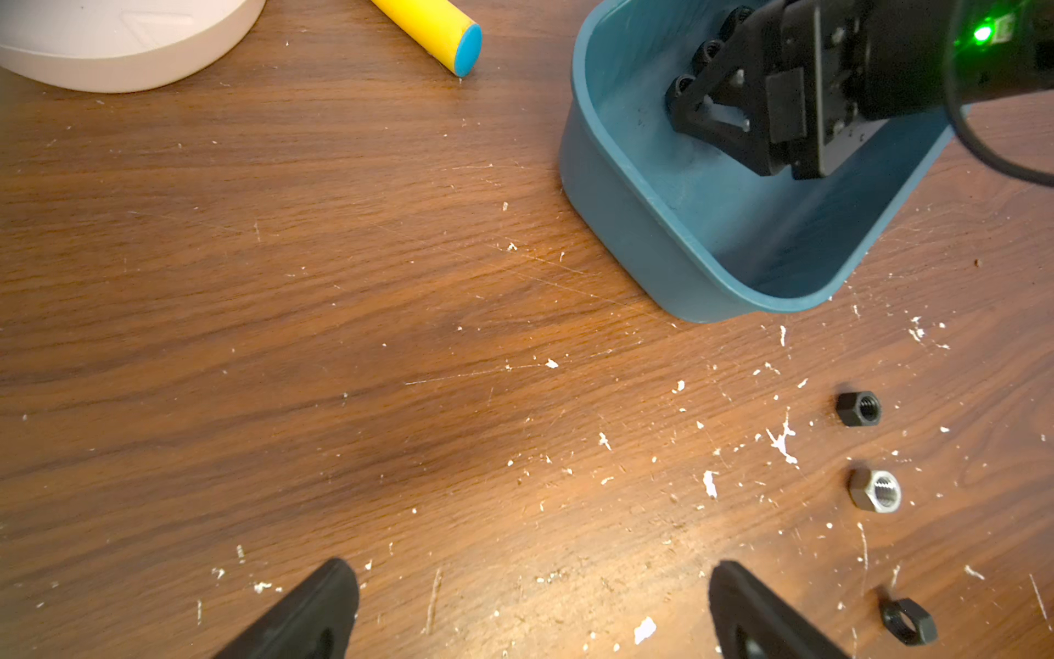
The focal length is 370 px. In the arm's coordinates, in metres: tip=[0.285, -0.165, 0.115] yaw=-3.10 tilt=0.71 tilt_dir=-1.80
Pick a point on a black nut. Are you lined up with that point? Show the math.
Black nut: at (858, 406)
Going straight down, the gripper lands at: (484, 506)
Offset right in the image ≈ 0.232 m
Offset up in the image ≈ 0.050 m
Image right, in the arm's axes = (cos(yaw), sin(yaw)) = (cos(-3.10), sin(-3.10)) = (-0.999, -0.042)
Image up, in the arm's axes = (-sin(yaw), cos(yaw)) = (0.042, -0.999)
Move = offset right · image right + offset up · image up = 0.232 · (-0.999, -0.042) + 0.050 · (0.042, -0.999) = (-0.230, -0.060) m
New position = tip + move = (0.285, -0.165) + (-0.230, -0.060) = (0.055, -0.225) m
Distance to move = √((-0.230)² + (-0.060)²) = 0.238 m
Lined up (within 0.02 m)? 0.238 ≥ 0.02, so no
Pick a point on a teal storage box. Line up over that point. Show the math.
Teal storage box: at (730, 241)
Going straight down, the gripper lands at: (484, 506)
Offset right in the image ≈ 0.158 m
Offset up in the image ≈ 0.152 m
Image right, in the arm's axes = (cos(yaw), sin(yaw)) = (cos(-3.10), sin(-3.10)) = (-0.999, -0.042)
Image up, in the arm's axes = (-sin(yaw), cos(yaw)) = (0.042, -0.999)
Move = offset right · image right + offset up · image up = 0.158 · (-0.999, -0.042) + 0.152 · (0.042, -0.999) = (-0.151, -0.158) m
New position = tip + move = (0.285, -0.165) + (-0.151, -0.158) = (0.134, -0.323) m
Distance to move = √((-0.151)² + (-0.158)²) = 0.219 m
Lined up to begin with (within 0.02 m)? 0.219 ≥ 0.02, so no
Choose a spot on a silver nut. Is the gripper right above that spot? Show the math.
Silver nut: at (876, 495)
Going straight down, the gripper lands at: (484, 506)
Offset right in the image ≈ 0.249 m
Offset up in the image ≈ -0.001 m
Image right, in the arm's axes = (cos(yaw), sin(yaw)) = (cos(-3.10), sin(-3.10)) = (-0.999, -0.042)
Image up, in the arm's axes = (-sin(yaw), cos(yaw)) = (0.042, -0.999)
Move = offset right · image right + offset up · image up = 0.249 · (-0.999, -0.042) + (-0.001) · (0.042, -0.999) = (-0.249, -0.009) m
New position = tip + move = (0.285, -0.165) + (-0.249, -0.009) = (0.036, -0.174) m
Distance to move = √((-0.249)² + (-0.009)²) = 0.249 m
Lined up (within 0.02 m)? 0.249 ≥ 0.02, so no
